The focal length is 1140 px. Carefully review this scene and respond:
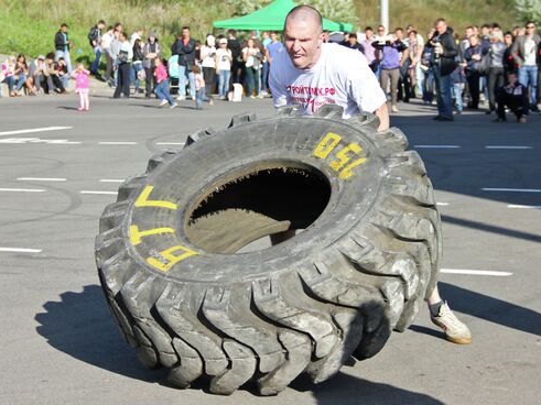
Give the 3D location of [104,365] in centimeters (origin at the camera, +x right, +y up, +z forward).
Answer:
(-90, -88, 613)

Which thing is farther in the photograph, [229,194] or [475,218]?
[475,218]

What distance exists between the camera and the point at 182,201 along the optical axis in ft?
20.7

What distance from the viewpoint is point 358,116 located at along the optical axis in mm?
6444

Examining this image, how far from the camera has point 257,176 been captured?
22.4ft

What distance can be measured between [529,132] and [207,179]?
14340 mm

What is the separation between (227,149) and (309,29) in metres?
0.85

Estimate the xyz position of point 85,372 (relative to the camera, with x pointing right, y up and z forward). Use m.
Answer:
(-0.98, -0.90, 6.01)

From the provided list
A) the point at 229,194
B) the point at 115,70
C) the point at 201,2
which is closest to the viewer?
the point at 229,194

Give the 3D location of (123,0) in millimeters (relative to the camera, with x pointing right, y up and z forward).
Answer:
(-6556, 9045, 50816)

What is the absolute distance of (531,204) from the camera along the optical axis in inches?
474

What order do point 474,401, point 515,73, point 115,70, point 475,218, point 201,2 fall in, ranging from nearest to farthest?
point 474,401 < point 475,218 < point 515,73 < point 115,70 < point 201,2

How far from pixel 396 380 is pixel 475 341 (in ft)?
3.08

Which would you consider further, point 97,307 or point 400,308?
point 97,307

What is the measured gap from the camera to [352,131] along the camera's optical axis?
6268 mm

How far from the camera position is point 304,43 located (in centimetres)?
667

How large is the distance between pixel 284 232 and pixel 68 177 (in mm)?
8246

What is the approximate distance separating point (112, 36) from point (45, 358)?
1274 inches

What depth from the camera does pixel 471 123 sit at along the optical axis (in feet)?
72.8

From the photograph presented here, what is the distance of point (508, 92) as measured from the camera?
72.1 feet

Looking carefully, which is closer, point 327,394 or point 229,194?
point 327,394

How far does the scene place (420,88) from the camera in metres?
32.3

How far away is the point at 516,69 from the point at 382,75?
155 inches
